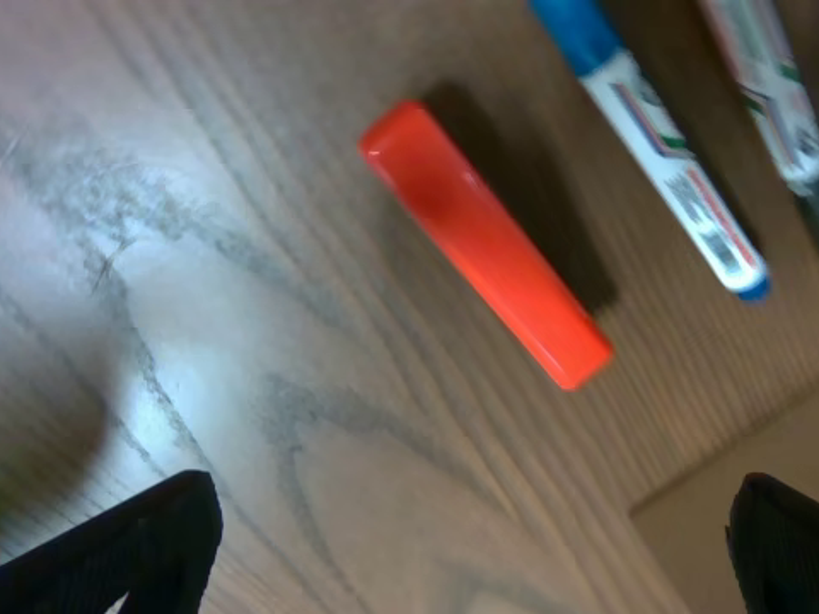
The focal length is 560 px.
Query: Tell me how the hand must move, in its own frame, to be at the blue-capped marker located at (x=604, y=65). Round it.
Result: 0.04 meters right, 0.06 meters up and 0.11 meters forward.
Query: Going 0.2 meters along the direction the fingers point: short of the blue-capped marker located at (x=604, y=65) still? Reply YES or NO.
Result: NO.
